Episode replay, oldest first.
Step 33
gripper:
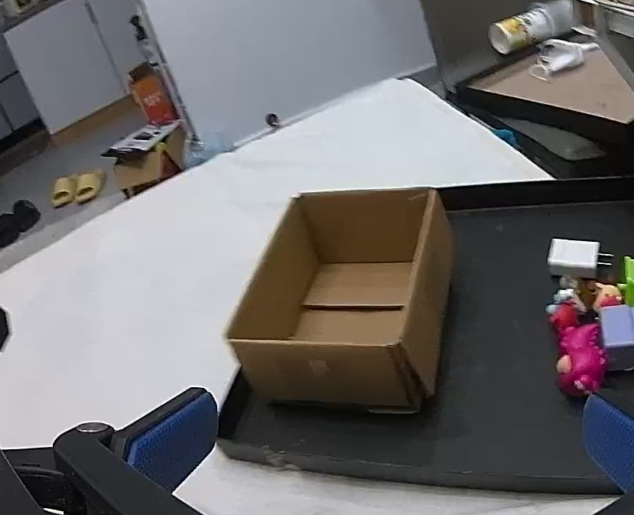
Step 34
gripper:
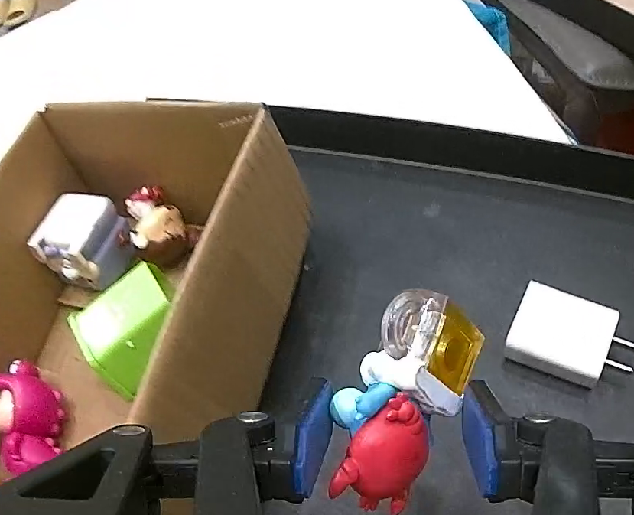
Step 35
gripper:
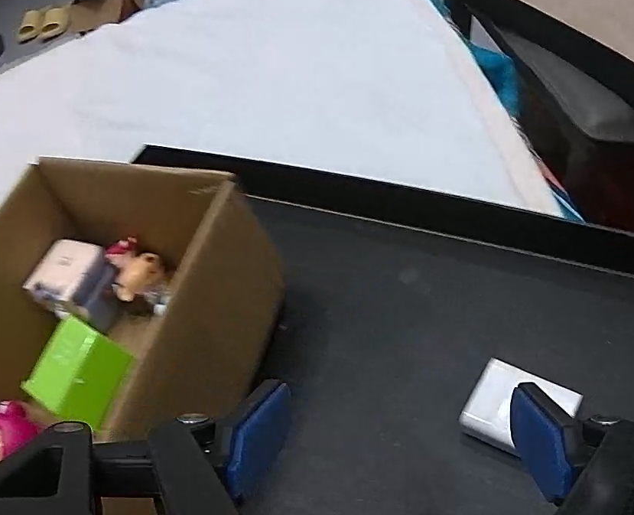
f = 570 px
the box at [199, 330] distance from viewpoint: 9.7 inches
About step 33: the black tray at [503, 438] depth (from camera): 17.1 inches
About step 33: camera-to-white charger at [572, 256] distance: 20.7 inches
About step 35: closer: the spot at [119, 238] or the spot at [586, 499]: the spot at [586, 499]
